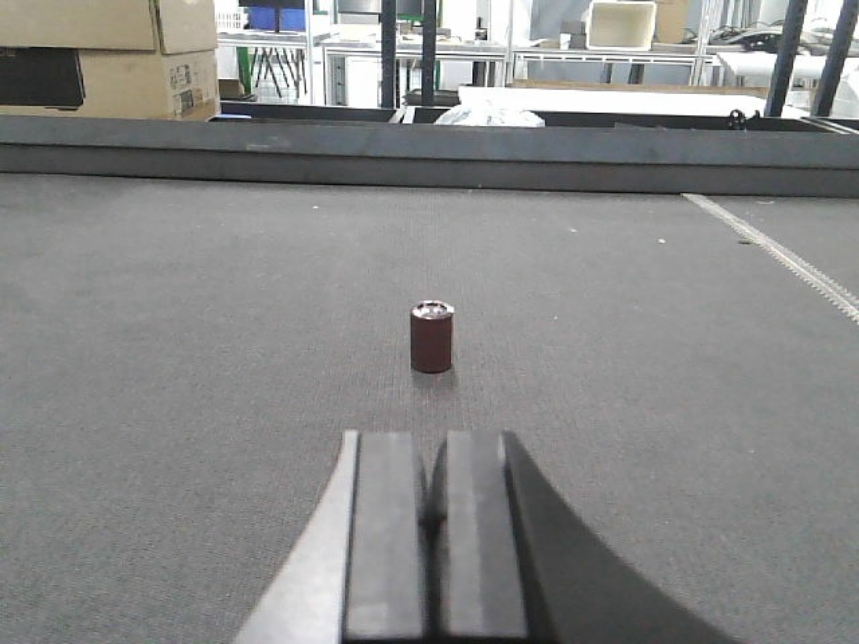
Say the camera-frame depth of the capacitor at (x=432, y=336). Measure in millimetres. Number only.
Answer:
435
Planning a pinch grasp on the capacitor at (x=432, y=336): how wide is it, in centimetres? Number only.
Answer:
2.8
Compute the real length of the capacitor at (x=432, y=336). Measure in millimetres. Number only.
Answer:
49
